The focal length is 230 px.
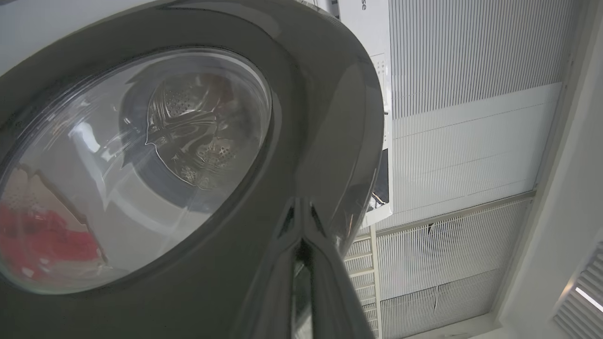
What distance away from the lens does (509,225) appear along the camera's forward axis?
1712mm

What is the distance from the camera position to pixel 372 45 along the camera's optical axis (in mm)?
429

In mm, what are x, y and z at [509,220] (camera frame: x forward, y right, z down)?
(1690, 1577, 310)

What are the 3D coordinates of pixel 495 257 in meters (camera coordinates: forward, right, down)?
(1.856, 1.611, 0.648)

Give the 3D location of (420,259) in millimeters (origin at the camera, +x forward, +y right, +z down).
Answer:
(1780, 922, 622)

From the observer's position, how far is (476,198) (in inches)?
61.84

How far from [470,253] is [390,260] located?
675 millimetres

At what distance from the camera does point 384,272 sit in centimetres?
179.8

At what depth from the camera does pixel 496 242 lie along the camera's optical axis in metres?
1.78

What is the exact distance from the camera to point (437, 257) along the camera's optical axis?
1.79 m

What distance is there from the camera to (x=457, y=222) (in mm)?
1652

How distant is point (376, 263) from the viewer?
1.68 m

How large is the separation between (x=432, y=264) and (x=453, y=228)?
0.36 m

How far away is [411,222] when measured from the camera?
1.61 m
